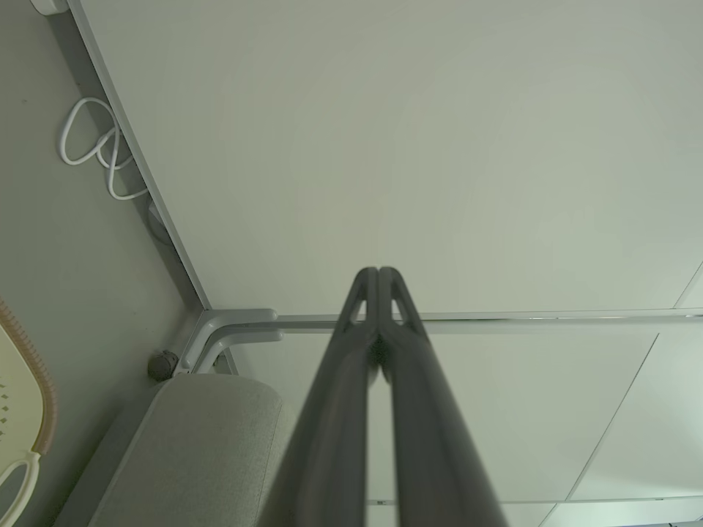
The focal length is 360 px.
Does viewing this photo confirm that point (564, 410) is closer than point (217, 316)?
No

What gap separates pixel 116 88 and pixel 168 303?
1.565 ft

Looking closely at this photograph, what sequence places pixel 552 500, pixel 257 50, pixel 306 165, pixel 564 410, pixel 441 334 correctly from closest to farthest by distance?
1. pixel 257 50
2. pixel 306 165
3. pixel 441 334
4. pixel 564 410
5. pixel 552 500

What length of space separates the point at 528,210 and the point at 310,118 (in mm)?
456

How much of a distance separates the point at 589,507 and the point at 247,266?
5.750 feet

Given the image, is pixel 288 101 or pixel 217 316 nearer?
pixel 288 101

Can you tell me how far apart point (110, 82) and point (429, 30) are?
527 mm

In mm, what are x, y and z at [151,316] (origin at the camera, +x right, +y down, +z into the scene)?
(-435, 115, 824)

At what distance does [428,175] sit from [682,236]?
0.58 metres

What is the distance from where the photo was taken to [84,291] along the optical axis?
0.66m

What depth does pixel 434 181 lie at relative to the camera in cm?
66.8

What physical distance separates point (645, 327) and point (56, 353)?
123.6 centimetres

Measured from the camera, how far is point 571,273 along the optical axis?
2.527ft

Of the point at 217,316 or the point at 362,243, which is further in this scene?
the point at 217,316

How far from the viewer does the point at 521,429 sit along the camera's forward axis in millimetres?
1142

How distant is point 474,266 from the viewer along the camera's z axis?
0.78m

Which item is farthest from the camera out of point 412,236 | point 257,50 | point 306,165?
point 412,236

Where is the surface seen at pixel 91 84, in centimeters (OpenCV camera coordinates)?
(-43.1, -29.8, 60.8)

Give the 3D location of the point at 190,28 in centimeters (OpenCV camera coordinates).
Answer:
(-24.4, -35.8, 54.6)

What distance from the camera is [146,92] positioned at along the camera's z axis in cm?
61.2

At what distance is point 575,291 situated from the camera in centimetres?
80.4

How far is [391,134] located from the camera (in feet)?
2.04

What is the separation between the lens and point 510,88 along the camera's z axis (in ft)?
1.82
